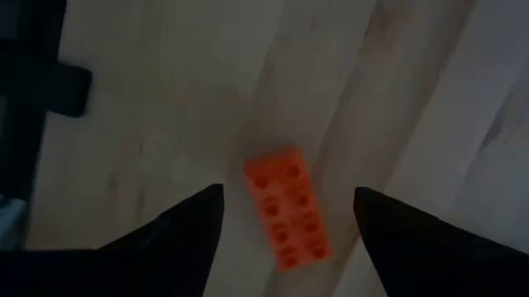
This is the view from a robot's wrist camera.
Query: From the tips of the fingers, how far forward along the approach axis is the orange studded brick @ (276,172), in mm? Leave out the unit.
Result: 35
